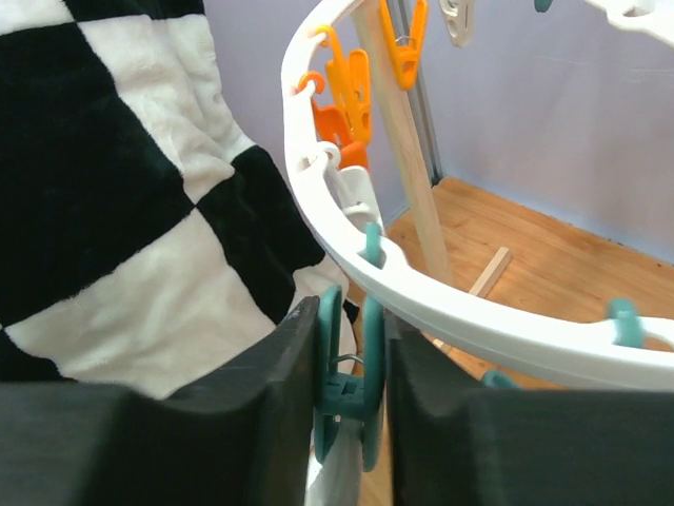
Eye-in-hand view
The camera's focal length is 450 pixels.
Question: Depth of the teal clip at (373, 349) from the viewer (mm)? Roughly is fine.
Answer: About 117 millimeters.

Question: So how far away from us is the spot at (119, 207) in this picture (mm)? Roughly is fine.
Answer: About 321 millimeters.

Question: Identify the one closer to the camera: the spot at (534, 211) or the spot at (7, 253).
Answer: The spot at (7, 253).

Question: Give the depth of the spot at (195, 343) relative to the camera. In mm, please. Roughly is fine.
Answer: About 374 millimeters.

Question: How far is the teal clip at (373, 349) located from the spot at (596, 211) (mm)? Roughly is fine.
Answer: About 591 millimeters.

Question: Of the spot at (598, 31) and the spot at (543, 194), which is a longer way from the camera?
Answer: The spot at (543, 194).

Question: camera to the spot at (596, 211) distance pls
In mm, please. Roughly is fine.
Answer: About 589 millimeters.

Question: How far is the spot at (7, 253) from the spot at (534, 211) (mm)? Roughly is fine.
Answer: About 630 millimeters.

